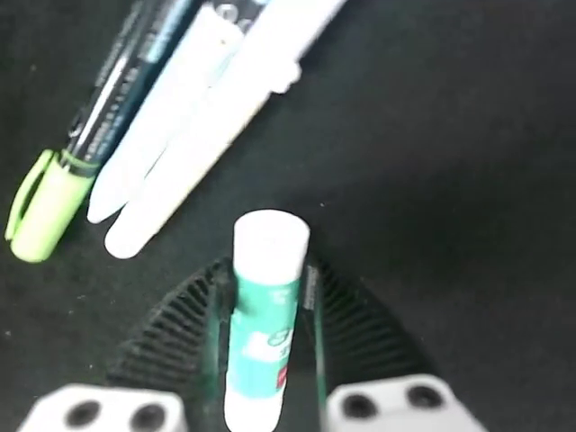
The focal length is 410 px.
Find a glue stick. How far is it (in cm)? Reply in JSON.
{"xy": [265, 298], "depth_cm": 12.1}
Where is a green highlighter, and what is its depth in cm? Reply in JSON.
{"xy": [49, 199], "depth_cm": 12.4}
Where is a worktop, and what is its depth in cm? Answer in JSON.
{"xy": [450, 180], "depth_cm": 12.1}
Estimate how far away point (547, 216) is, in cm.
12.3
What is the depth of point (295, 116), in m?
0.115
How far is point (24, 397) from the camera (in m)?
0.190
